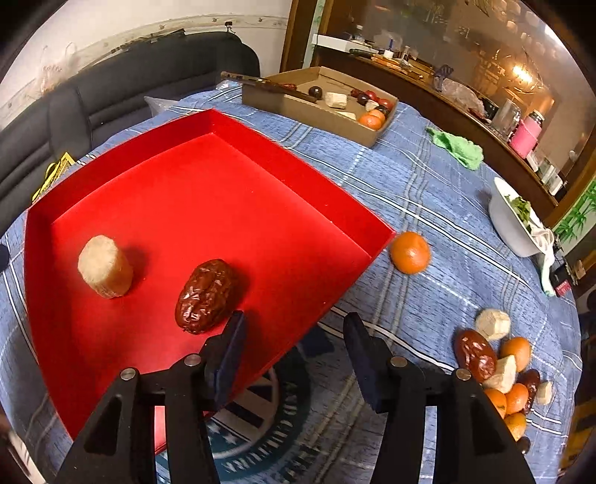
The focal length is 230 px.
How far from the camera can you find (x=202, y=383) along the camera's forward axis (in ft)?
0.221

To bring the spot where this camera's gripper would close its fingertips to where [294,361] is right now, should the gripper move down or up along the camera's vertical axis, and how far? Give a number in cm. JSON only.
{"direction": "down", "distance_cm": 2.4}

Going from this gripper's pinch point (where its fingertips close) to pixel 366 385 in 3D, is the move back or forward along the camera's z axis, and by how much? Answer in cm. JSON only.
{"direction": "back", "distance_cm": 5.3}

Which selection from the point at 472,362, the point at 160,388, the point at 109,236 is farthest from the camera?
the point at 109,236

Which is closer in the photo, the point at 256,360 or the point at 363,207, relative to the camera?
the point at 256,360

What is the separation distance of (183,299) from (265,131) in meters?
0.223

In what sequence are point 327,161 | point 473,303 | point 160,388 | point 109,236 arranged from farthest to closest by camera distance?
point 327,161 > point 473,303 > point 109,236 > point 160,388

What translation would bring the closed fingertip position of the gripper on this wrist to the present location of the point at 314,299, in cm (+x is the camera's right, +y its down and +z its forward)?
(1.2, -0.9, 1.4)

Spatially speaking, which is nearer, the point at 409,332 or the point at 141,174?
the point at 409,332

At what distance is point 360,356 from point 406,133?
42.2 centimetres

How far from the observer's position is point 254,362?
0.117 m

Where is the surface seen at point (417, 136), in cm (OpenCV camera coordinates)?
(24.3, -23.9, 35.9)

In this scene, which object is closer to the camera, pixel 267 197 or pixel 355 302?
pixel 355 302

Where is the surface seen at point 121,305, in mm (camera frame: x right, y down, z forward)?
(-112, 32, 115)

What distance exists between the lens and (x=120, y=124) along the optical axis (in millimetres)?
613

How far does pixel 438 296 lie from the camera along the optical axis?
0.533ft

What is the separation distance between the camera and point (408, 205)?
8.53 inches

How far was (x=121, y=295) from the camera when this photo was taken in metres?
0.116

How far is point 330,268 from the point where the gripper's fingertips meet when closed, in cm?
4.6

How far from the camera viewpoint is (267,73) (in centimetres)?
107.5

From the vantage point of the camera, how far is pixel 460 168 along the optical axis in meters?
0.330

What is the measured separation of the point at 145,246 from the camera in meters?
0.140

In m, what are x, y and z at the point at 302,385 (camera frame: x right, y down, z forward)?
(0.004, 0.073, 0.115)

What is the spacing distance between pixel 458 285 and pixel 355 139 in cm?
20.6

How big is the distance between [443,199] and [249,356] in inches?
11.03

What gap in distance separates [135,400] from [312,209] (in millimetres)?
172

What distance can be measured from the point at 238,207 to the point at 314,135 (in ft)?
0.502
